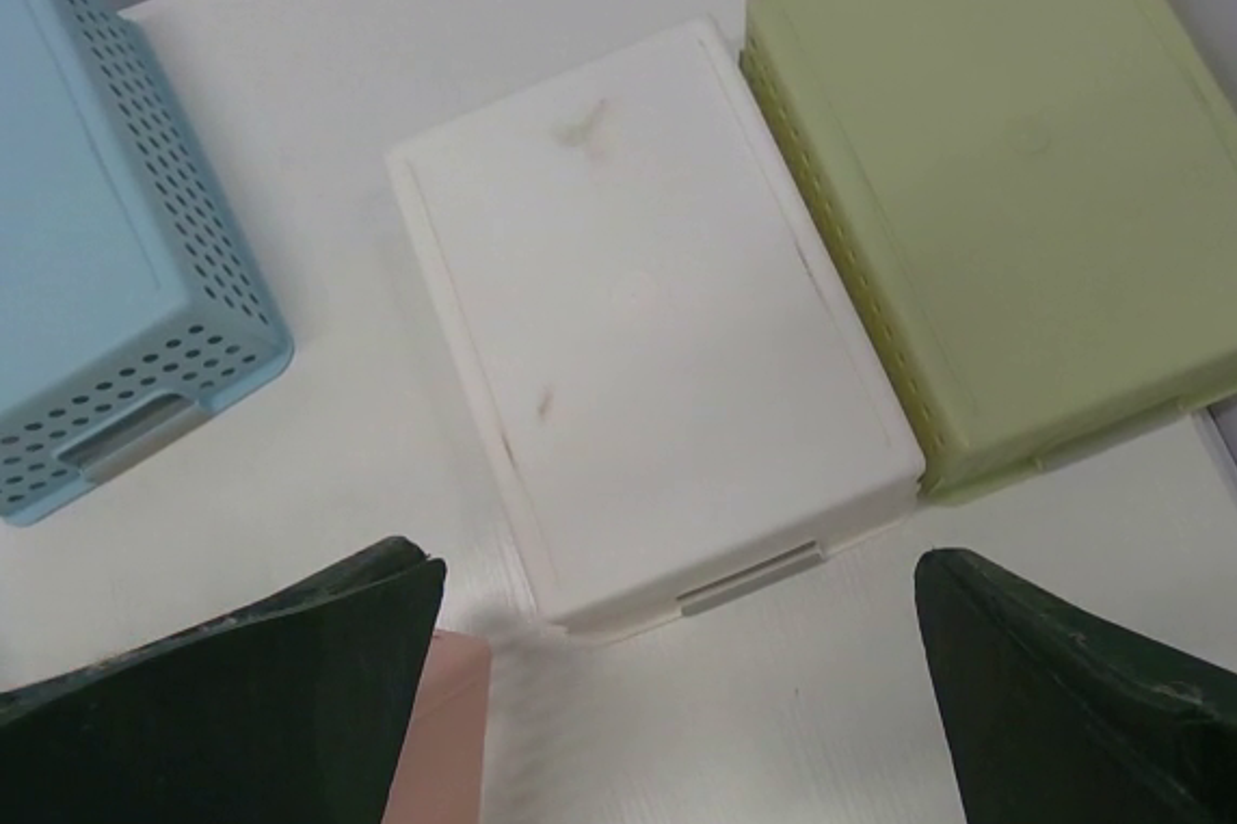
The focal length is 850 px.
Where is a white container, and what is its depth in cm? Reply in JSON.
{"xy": [695, 427], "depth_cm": 39.9}
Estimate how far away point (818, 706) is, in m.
0.45
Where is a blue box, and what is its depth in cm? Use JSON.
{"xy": [141, 323], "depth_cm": 43.5}
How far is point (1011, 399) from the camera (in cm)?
39.0
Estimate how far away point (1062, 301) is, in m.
0.40
